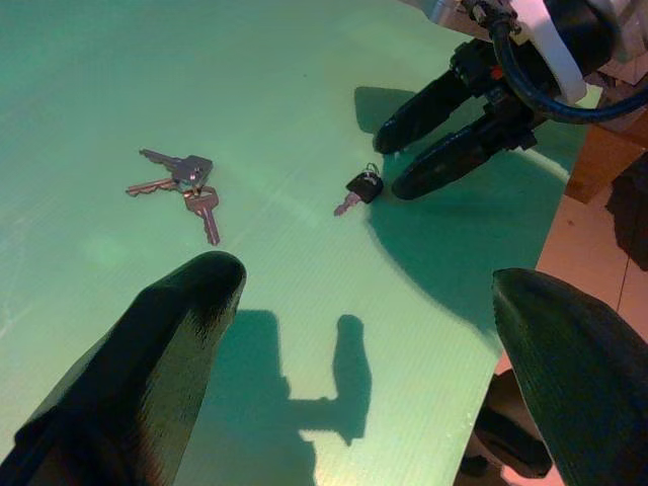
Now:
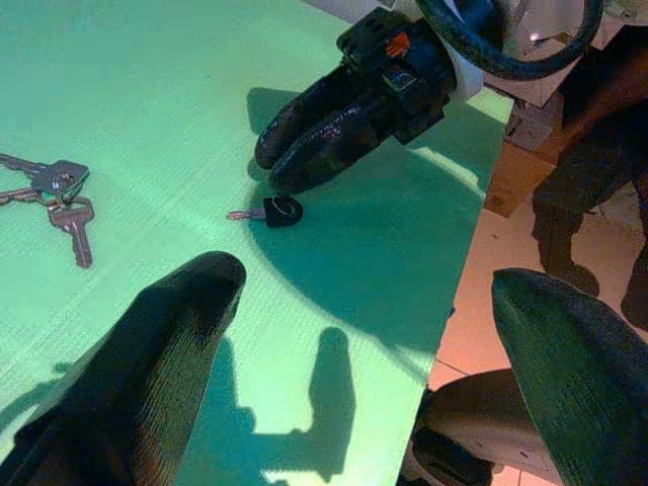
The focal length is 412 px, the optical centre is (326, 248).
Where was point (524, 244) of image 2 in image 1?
[602, 231]
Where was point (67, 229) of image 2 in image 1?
[199, 213]
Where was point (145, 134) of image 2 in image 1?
[255, 130]
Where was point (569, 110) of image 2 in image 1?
out of view
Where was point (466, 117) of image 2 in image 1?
hidden
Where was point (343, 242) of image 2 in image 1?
[429, 230]
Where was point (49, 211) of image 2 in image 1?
[184, 197]
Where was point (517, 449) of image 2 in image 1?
hidden
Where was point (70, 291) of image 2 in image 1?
hidden
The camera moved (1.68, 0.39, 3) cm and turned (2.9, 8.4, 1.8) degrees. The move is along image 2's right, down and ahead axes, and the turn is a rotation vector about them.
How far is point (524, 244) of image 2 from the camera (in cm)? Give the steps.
In image 1: (602, 231)
Lens distortion: small
With the camera's turn undone = (602, 231) rotated by (-2.9, -8.4, -1.8) degrees = (521, 245)
Disparity in x = 521 - 524 = -3 px, too small to triangulate
Depth by eye ≈ 98.7 cm
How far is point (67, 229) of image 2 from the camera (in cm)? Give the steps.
In image 1: (199, 213)
Lens distortion: small
With the camera's turn undone = (199, 213) rotated by (-2.9, -8.4, -1.8) degrees = (129, 238)
Disparity in x = 129 - 67 = 62 px
Pixels from centre = 129 - 326 = -197 px
Depth = (focal length × move right - pixels from centre × move ahead) / disparity = (412 × 1.68 - (-197) × 3) / 62 = (692.16 - (-591)) / 62 = 1283.16 / 62 = 20.7 cm
